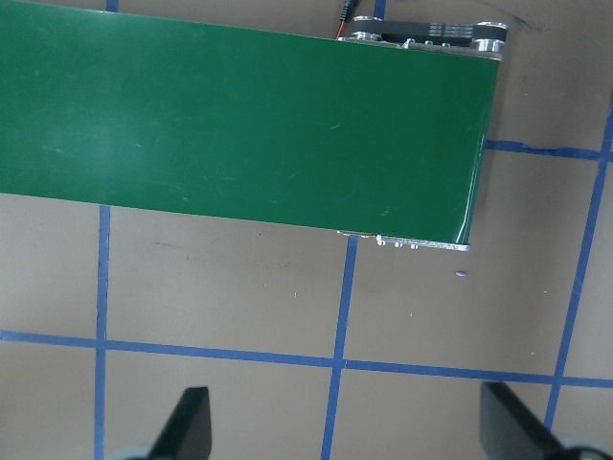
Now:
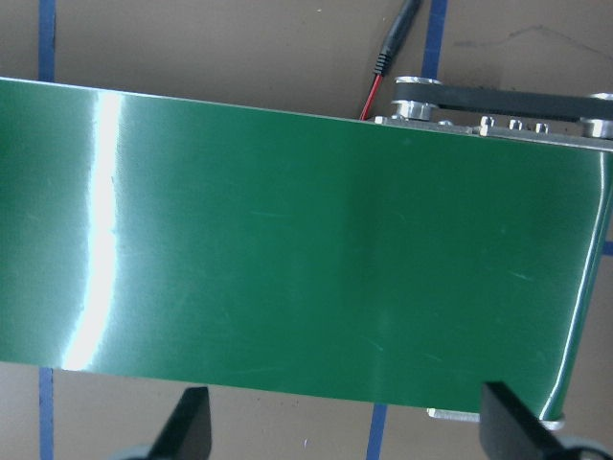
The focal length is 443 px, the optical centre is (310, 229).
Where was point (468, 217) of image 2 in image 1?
[400, 104]
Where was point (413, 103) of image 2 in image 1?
[365, 34]
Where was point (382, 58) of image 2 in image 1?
[345, 9]
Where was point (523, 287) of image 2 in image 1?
[438, 153]
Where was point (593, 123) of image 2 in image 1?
[480, 41]
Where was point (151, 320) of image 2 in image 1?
[191, 177]
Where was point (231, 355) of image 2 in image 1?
[244, 201]
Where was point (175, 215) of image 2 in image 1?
[207, 104]
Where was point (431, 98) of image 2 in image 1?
[376, 29]
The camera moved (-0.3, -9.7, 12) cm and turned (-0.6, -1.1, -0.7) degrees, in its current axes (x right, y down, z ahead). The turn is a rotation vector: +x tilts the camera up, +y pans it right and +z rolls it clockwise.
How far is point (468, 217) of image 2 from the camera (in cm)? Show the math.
Match in image 1: (400, 104)
Lens distortion: small
Corrected for the turn = (400, 104) rotated by (0.6, 1.1, 0.7) degrees = (411, 100)
Shift in y = 100 − 217 = -117 px
Pixels from centre = 100 − 229 = -129 px
Depth = (focal length × move down − pixels from centre × move ahead) ÷ shift = (443 × (-9.7) − (-129) × 12) ÷ (-117) = (-4297.1 − (-1548)) ÷ (-117) = -2749.1 ÷ (-117) = 23.5 cm
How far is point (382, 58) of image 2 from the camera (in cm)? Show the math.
Match in image 1: (345, 9)
Lens distortion: small
Corrected for the turn = (345, 9) rotated by (0.6, 1.1, 0.7) degrees = (357, 3)
Shift in y = 3 − 58 = -55 px
Pixels from centre = 3 − 229 = -226 px
Depth = (focal length × move down − pixels from centre × move ahead) ÷ shift = (443 × (-9.7) − (-226) × 12) ÷ (-55) = (-4297.1 − (-2712)) ÷ (-55) = -1585.1 ÷ (-55) = 28.8 cm
